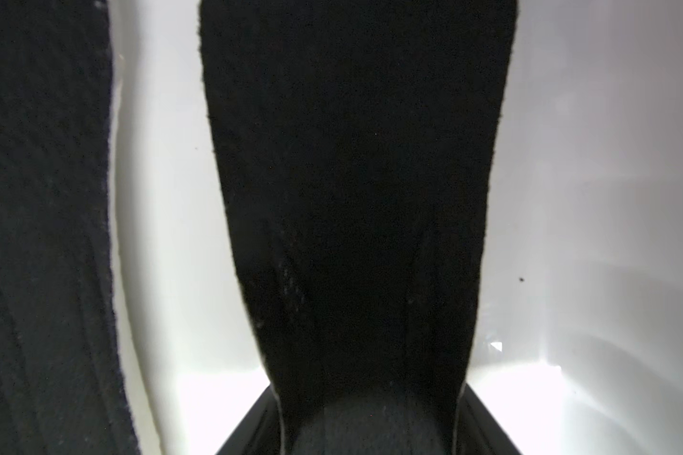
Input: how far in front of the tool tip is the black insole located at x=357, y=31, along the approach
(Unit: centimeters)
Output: approx. 2.6 cm
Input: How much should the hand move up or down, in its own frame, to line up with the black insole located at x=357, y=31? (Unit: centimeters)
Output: up: 9.1 cm
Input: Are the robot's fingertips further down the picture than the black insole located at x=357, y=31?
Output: yes
